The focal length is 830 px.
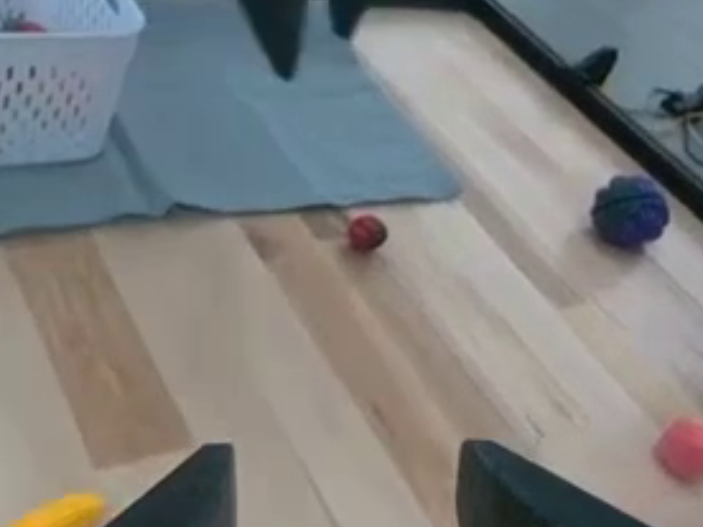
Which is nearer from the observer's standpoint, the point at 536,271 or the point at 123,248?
the point at 123,248

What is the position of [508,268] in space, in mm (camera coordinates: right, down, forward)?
(98, 5, 541)

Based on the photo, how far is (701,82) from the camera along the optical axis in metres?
3.678

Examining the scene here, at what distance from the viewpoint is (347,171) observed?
0.554 m

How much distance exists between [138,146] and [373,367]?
194 mm

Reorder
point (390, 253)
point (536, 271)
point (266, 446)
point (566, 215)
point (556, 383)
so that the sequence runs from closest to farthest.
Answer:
point (266, 446) → point (556, 383) → point (390, 253) → point (536, 271) → point (566, 215)

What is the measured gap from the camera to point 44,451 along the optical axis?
1.044 ft

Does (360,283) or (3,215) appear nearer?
(3,215)

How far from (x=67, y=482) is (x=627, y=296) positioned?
1.295 ft

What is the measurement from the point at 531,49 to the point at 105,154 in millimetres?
480

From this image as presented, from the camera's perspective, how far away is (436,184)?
581 mm

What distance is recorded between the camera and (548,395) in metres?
0.460

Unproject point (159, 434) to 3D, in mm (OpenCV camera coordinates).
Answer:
(-83, 74, 345)

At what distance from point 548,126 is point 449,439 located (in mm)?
395

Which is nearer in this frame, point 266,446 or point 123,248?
point 266,446

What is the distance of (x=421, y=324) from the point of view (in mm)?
468

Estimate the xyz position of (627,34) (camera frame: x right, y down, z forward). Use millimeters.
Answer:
(1194, -991, 3823)

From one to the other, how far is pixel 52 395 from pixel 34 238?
0.101 m

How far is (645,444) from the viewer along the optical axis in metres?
0.461

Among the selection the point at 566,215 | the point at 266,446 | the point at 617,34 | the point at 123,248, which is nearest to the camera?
the point at 266,446

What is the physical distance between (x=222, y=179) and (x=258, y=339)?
0.126 metres

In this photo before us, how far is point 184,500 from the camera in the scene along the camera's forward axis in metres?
0.082

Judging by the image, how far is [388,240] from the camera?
515 millimetres
